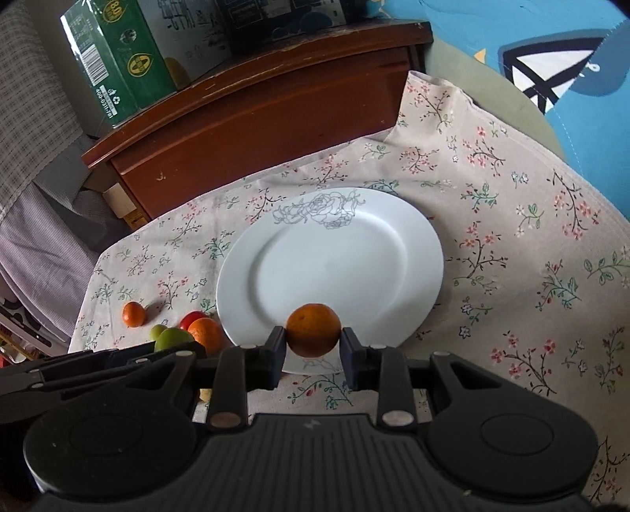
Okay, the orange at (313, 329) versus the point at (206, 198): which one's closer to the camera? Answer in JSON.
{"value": "orange at (313, 329)"}
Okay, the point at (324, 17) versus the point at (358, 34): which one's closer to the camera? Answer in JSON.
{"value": "point at (358, 34)"}
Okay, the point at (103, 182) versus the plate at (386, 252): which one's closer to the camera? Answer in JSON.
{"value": "plate at (386, 252)"}
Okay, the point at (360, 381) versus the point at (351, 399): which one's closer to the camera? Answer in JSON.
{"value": "point at (360, 381)"}
